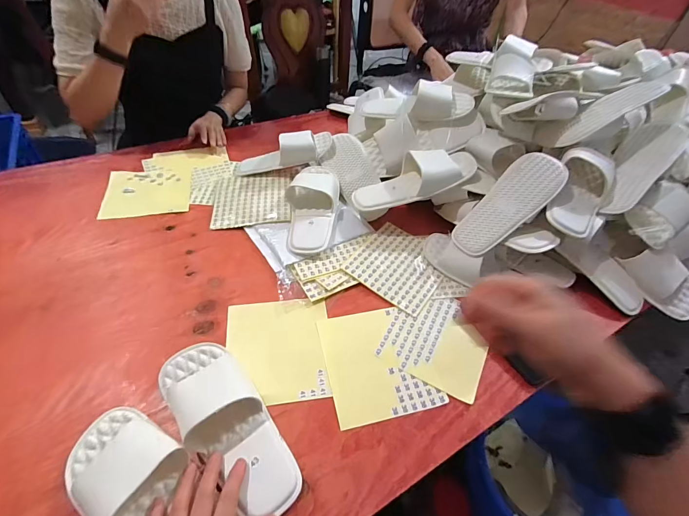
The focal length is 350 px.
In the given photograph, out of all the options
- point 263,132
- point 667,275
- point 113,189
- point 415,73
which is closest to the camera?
point 667,275

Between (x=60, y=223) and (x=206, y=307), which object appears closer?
(x=206, y=307)

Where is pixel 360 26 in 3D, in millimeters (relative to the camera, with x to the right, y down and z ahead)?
(68, -989, 1488)

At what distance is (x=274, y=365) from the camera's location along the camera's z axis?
0.51 m

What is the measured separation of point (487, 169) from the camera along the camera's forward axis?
2.365 feet

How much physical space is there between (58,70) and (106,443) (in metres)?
0.82

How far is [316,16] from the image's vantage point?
116.8cm

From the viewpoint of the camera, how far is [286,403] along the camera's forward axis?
47.2 cm

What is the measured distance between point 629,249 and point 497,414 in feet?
1.37

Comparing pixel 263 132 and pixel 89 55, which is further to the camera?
pixel 263 132

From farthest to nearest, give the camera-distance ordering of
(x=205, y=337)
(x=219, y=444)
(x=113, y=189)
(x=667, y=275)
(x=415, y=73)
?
(x=415, y=73) > (x=113, y=189) > (x=667, y=275) > (x=205, y=337) > (x=219, y=444)

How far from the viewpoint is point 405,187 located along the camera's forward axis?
694 millimetres

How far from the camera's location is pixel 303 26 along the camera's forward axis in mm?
1159

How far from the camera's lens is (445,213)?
741 mm

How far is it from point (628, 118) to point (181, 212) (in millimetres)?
954

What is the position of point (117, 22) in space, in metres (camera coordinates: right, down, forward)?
(-0.454, -0.472, 0.696)

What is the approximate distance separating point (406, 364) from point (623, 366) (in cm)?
29.6

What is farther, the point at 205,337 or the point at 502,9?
the point at 502,9

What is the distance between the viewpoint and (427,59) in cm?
121.4

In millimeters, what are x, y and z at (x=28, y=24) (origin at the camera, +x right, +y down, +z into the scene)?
(-1269, -938, 1399)

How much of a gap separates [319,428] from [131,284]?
394mm

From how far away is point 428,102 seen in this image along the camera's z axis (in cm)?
73.2

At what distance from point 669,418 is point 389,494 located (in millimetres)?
294
